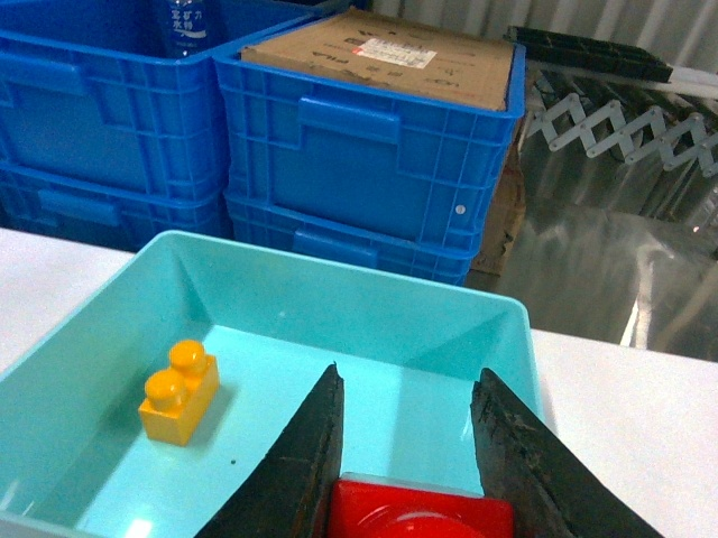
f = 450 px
The blue box at 336,294 sideways from the fingers: how far?
3.8 cm to the left
How far forward of the tool tip is the blue box at 336,294, along the tool axis?
about 25.5 cm
Is the gap between the fingertips and the red block at 421,518 smaller than 6.4 cm? Reply YES or NO.
YES
